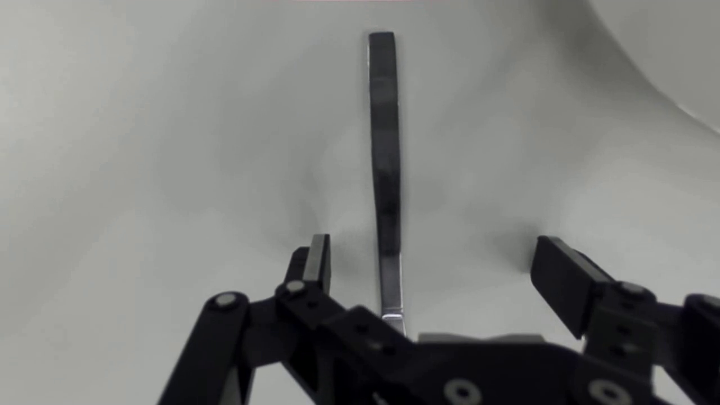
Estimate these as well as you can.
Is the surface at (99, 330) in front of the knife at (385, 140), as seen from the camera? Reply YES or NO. NO.
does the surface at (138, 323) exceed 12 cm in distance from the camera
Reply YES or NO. YES.
